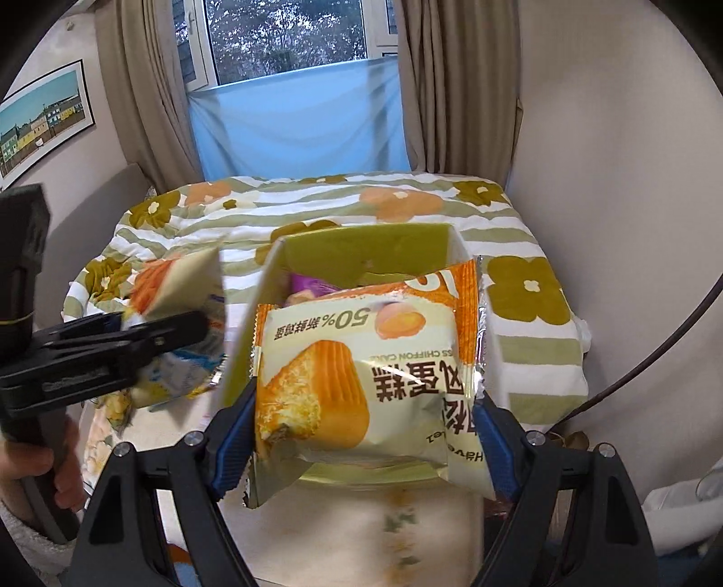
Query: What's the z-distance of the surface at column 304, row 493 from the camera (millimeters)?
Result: 262 millimeters
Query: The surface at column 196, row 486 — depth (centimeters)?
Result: 4.9 centimeters
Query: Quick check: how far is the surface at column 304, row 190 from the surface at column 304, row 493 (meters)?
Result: 1.117 meters
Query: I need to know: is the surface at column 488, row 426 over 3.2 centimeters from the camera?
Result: yes
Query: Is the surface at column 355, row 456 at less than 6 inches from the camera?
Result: yes
